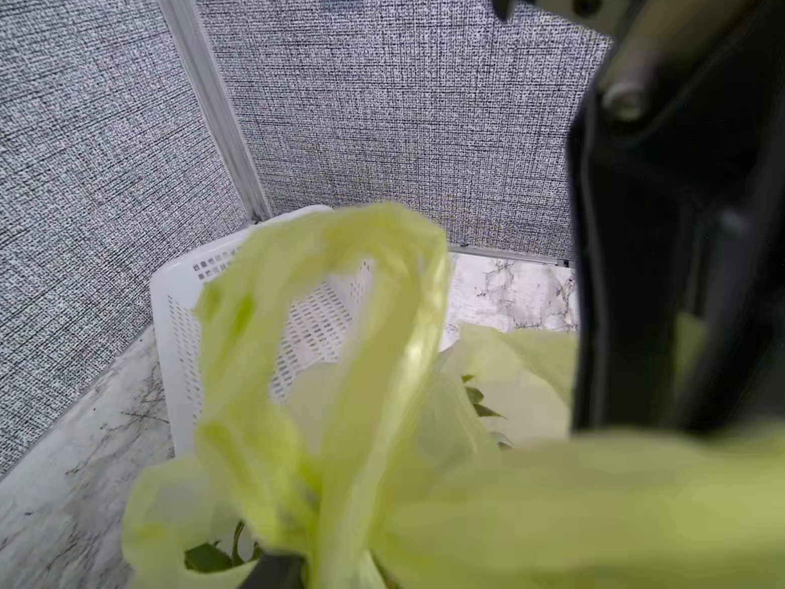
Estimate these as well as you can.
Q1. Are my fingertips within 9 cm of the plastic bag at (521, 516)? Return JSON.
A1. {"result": true}

